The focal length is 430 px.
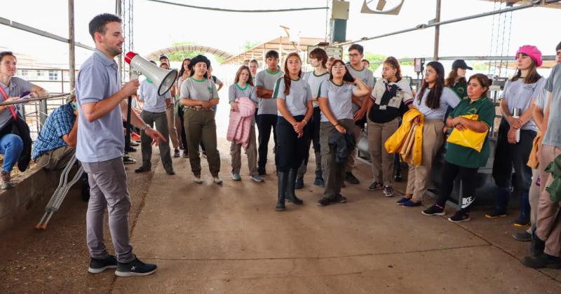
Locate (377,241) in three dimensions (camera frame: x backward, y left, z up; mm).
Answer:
(-3900, -887, -862)

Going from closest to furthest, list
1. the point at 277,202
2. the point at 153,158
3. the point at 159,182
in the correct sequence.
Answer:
the point at 277,202, the point at 159,182, the point at 153,158

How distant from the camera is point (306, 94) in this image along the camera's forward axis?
504cm

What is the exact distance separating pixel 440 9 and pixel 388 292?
399 centimetres

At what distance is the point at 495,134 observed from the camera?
6.60m

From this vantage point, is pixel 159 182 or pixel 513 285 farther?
pixel 159 182

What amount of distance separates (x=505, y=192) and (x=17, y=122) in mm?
5213

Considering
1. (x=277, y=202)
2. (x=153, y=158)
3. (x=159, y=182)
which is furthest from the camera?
(x=153, y=158)

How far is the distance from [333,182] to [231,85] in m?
2.17

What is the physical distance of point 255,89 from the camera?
6.16 metres

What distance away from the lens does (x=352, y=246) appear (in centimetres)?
375

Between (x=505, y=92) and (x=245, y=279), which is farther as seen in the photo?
(x=505, y=92)

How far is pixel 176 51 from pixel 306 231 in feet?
75.6

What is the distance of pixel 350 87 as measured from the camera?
525 cm

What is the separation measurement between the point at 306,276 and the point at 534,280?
1.70 m

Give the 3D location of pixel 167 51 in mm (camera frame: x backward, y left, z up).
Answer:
(-25172, 6636, 5644)

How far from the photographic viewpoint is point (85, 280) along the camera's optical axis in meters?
3.03

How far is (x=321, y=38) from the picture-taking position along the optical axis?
51.4ft

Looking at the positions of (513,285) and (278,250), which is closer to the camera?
(513,285)

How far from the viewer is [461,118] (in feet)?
14.3

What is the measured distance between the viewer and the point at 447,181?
4.62 metres

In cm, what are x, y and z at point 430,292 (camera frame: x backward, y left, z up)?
(-296, -104, -101)

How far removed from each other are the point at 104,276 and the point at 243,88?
12.0ft
